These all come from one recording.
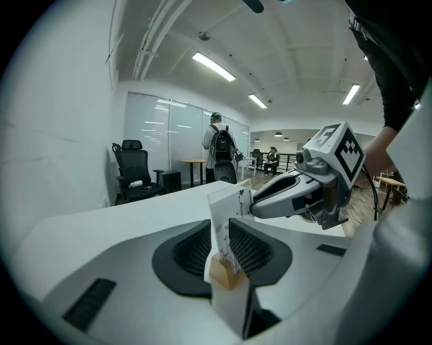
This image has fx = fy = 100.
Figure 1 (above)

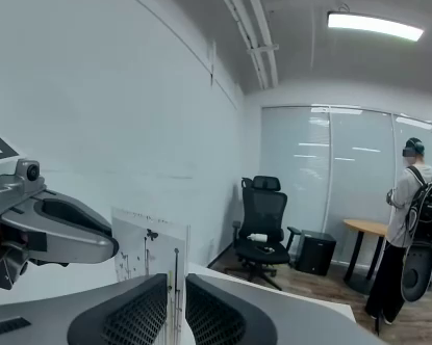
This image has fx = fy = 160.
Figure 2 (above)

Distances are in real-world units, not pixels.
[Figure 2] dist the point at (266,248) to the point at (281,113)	6 ft
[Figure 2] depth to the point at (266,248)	5 ft
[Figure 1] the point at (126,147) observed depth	4 ft
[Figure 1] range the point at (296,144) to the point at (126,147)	21 ft
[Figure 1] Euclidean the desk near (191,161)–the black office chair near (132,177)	4 ft
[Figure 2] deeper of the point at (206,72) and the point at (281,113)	The point at (281,113)
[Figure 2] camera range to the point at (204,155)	4 ft
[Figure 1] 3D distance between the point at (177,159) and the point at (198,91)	7 ft
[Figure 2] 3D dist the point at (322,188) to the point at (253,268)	5 ft
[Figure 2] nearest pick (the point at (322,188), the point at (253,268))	The point at (253,268)
